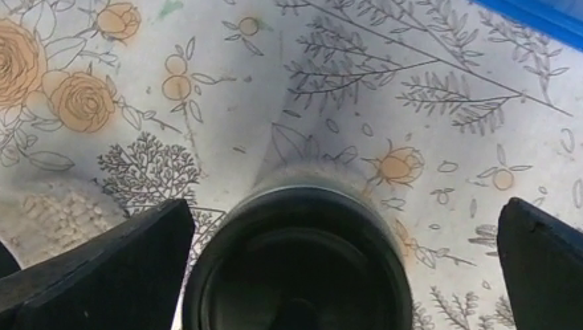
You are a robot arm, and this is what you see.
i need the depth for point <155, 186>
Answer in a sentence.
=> In this image, the depth of point <155, 186> is roughly 26.5 cm.
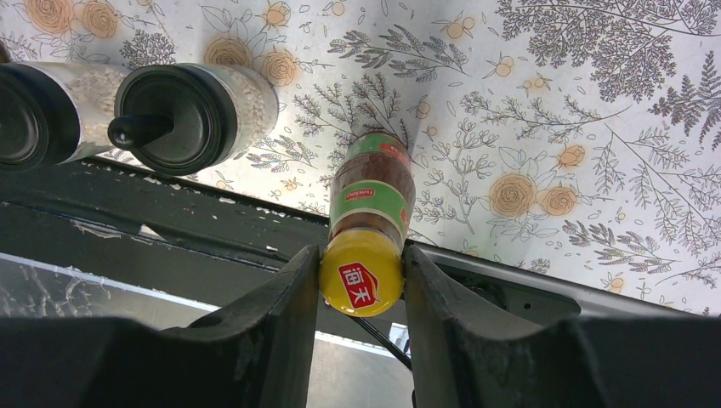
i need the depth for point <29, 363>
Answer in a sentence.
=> In this image, the depth of point <29, 363> is roughly 3.2 cm.
